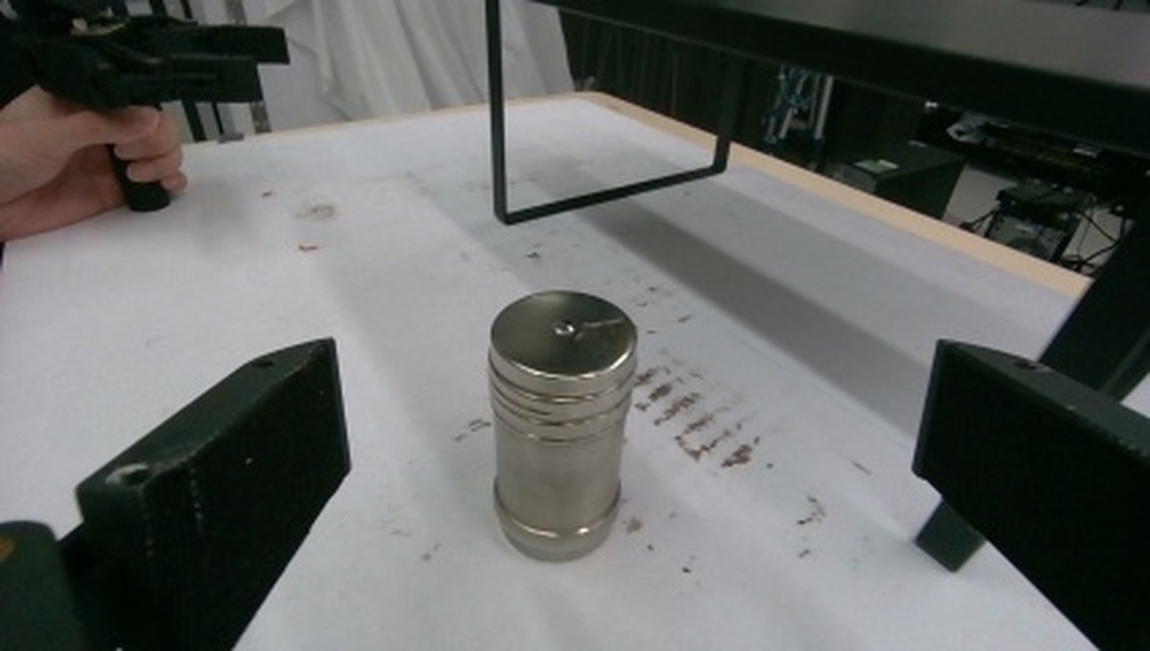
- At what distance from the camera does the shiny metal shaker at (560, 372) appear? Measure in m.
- 0.146 m
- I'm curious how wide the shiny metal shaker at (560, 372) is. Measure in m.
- 0.035 m
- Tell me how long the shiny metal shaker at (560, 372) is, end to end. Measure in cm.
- 8.5 cm
